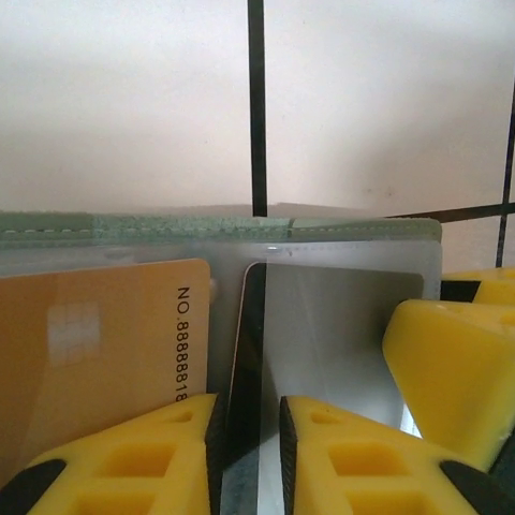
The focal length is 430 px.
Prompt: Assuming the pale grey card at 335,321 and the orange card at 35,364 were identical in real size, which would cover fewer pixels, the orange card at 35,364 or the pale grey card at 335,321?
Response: The pale grey card.

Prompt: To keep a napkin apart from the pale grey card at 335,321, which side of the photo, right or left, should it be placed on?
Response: Left.

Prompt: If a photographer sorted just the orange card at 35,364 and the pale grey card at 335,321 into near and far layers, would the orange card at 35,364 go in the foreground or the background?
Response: The foreground.

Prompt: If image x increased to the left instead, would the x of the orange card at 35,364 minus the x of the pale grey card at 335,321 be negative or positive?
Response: Positive.

